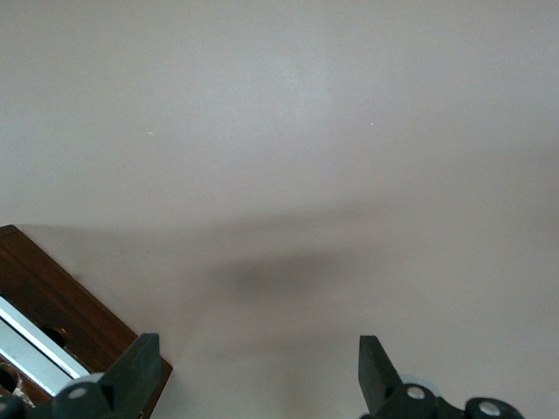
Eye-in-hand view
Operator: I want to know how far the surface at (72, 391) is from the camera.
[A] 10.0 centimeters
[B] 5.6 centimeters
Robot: [A]
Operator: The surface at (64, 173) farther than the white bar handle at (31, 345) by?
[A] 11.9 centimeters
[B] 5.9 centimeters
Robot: [A]
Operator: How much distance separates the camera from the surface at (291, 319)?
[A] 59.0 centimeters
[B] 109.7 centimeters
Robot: [A]
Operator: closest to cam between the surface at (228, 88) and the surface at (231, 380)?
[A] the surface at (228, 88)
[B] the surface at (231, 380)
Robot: [A]
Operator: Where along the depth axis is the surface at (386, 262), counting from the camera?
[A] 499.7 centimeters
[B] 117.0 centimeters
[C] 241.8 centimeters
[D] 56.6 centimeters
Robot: [D]
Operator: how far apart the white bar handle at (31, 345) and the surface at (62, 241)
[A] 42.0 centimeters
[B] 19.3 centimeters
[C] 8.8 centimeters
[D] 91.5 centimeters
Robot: [B]
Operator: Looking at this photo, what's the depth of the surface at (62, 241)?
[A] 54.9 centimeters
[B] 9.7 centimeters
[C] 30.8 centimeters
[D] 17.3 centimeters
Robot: [A]
